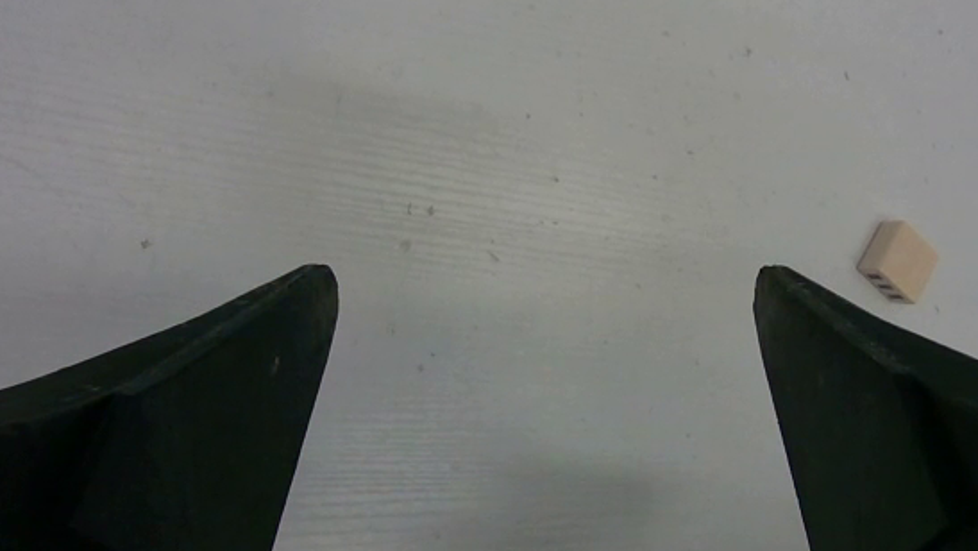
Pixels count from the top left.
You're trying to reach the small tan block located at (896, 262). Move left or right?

right

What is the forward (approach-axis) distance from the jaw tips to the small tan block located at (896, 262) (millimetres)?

128

